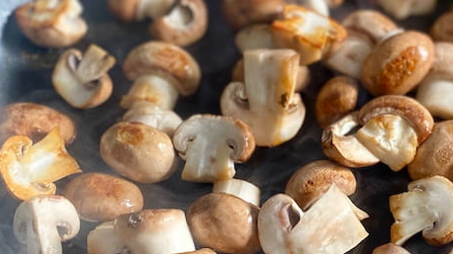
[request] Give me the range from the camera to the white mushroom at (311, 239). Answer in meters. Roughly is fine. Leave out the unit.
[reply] 0.35
